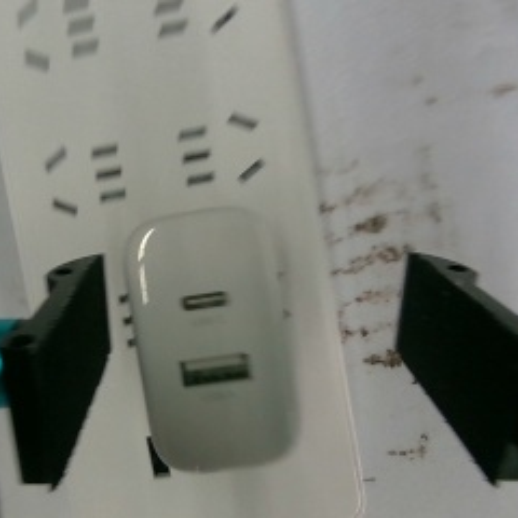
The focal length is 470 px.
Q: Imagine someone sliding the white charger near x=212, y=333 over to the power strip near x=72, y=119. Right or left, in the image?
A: left
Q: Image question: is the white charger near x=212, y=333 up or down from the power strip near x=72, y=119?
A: down
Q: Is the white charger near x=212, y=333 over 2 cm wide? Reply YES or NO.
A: YES
